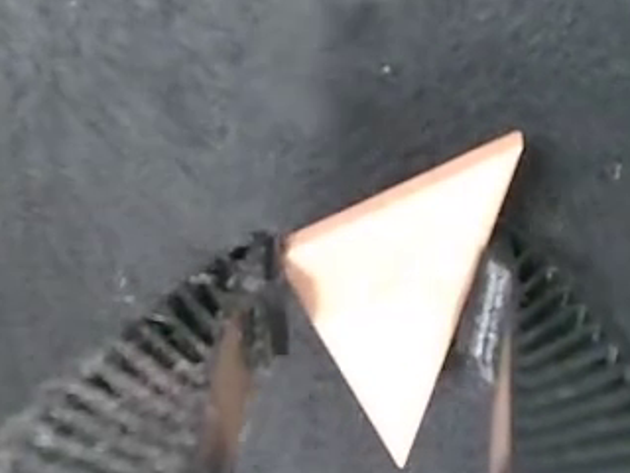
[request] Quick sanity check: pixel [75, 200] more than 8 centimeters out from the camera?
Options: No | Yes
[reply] Yes
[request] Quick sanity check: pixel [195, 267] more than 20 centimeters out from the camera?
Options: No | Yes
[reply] No
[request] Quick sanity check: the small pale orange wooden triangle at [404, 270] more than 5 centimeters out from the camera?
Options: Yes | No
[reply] Yes
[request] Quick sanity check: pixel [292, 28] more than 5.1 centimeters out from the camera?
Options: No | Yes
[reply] Yes
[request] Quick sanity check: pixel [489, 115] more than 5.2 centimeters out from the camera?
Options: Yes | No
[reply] Yes
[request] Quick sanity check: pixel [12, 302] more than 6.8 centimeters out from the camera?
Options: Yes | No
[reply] Yes
